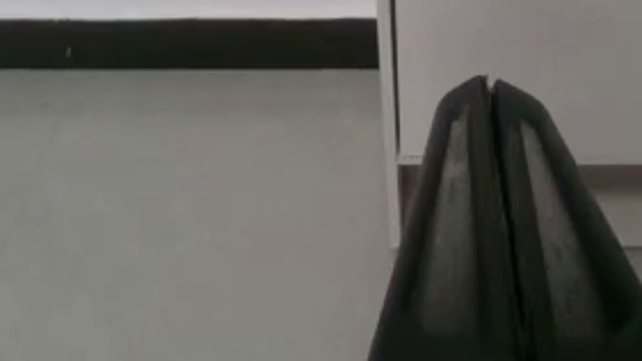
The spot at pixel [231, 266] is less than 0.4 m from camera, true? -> no
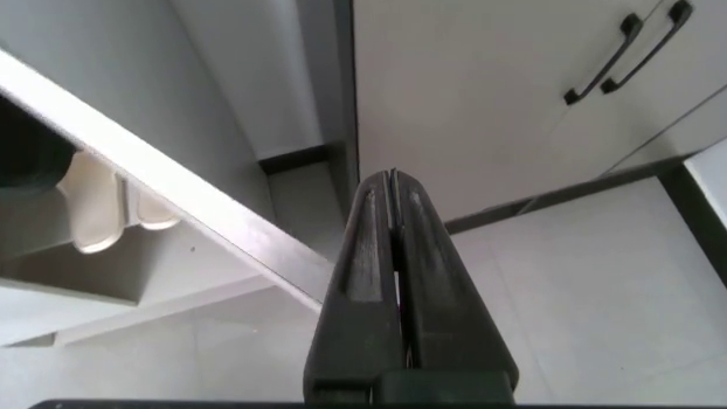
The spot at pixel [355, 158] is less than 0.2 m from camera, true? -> no
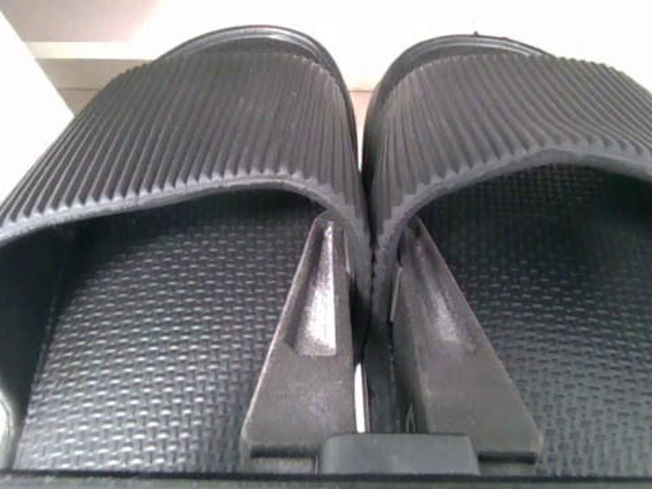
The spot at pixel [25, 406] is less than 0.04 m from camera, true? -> no
